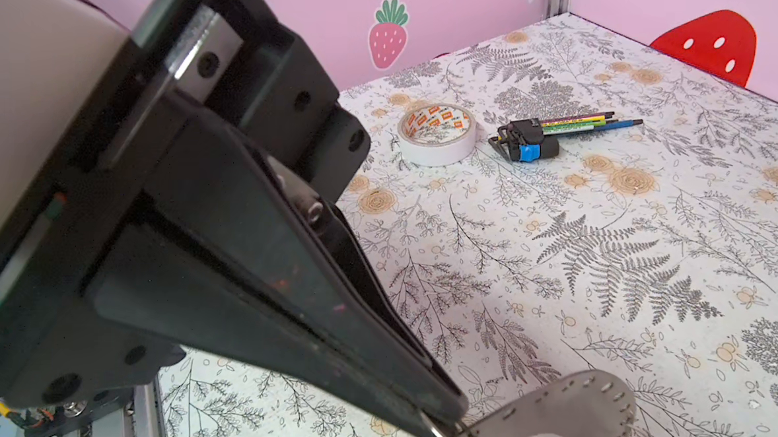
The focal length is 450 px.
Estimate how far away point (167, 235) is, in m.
0.092
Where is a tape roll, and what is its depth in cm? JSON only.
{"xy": [435, 134], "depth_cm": 52.0}
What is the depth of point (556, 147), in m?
0.486
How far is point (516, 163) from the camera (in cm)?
49.2
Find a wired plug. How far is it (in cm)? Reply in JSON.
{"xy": [528, 144], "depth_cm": 47.9}
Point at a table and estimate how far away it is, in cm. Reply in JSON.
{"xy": [759, 296], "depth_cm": 35.3}
